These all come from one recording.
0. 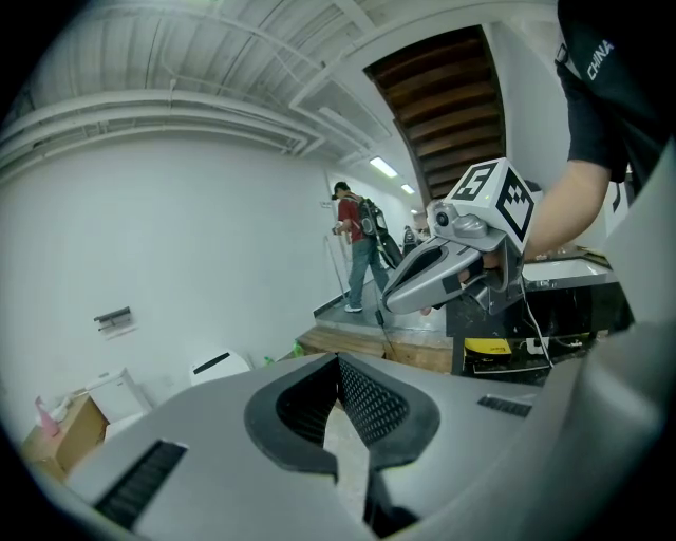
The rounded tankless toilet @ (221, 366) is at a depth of 0.92m.
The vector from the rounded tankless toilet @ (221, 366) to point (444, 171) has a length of 3.43m.
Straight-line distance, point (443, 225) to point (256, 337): 1.73m.
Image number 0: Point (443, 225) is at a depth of 0.17m.
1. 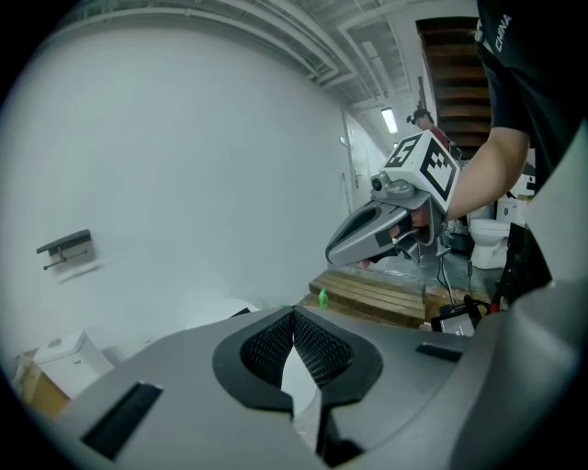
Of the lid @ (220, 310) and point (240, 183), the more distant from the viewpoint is point (240, 183).
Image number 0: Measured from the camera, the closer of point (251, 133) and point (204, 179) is point (204, 179).
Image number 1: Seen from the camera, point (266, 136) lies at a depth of 0.89m.
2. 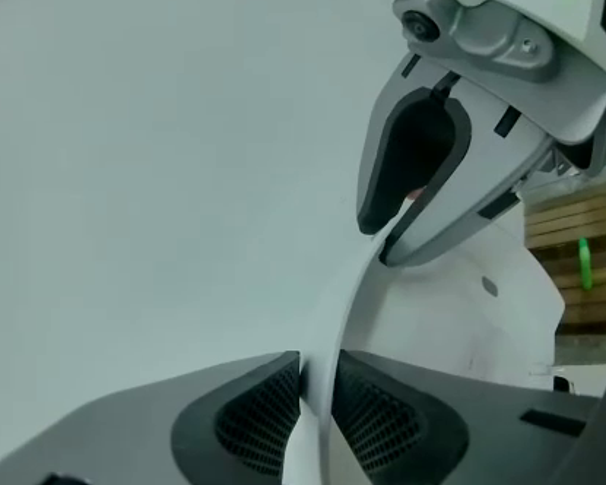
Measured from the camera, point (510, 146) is 0.06m away.
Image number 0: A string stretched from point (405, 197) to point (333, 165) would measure 3.22m.
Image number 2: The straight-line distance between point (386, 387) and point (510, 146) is 0.10m.
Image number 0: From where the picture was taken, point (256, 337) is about 1.43m away.
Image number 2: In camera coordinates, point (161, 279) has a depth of 0.21m.
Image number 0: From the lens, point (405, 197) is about 4.81m away.
